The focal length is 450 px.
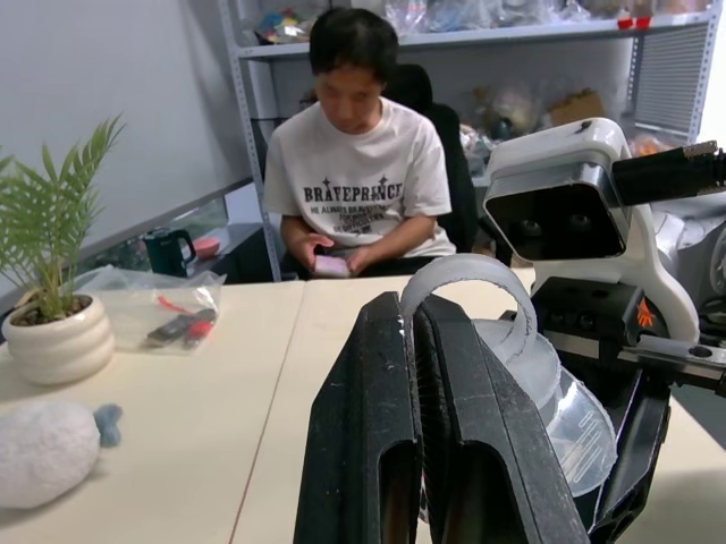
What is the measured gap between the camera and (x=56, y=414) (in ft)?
1.173

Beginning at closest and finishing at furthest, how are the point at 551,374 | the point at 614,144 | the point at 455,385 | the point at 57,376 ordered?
the point at 455,385 < the point at 551,374 < the point at 614,144 < the point at 57,376

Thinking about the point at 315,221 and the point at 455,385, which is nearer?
the point at 455,385

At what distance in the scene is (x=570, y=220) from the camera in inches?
6.19

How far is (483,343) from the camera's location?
0.078 metres

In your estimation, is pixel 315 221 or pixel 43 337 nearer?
pixel 43 337

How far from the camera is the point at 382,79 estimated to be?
2.899 ft

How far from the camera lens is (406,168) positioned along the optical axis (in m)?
1.007

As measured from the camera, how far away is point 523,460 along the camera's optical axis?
6.0 cm

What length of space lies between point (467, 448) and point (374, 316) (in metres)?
0.030

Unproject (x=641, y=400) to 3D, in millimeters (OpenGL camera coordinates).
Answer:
(94, -43, -148)

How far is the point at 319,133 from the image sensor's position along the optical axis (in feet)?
3.215

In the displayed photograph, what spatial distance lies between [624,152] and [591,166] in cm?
1.5

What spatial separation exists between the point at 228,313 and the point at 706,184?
599 millimetres

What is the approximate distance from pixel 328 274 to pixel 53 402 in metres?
0.686

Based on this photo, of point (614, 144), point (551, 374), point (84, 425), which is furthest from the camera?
point (84, 425)

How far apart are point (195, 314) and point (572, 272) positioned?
0.538 m

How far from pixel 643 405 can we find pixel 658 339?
25 mm

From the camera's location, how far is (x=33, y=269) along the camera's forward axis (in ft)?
1.572

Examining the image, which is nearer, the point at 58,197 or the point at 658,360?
the point at 658,360

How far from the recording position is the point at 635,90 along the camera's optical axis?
1.615 m

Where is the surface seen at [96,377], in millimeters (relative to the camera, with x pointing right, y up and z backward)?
(-307, -123, -516)

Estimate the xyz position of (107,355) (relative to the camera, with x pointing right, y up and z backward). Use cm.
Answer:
(-30.8, -10.1, -53.8)
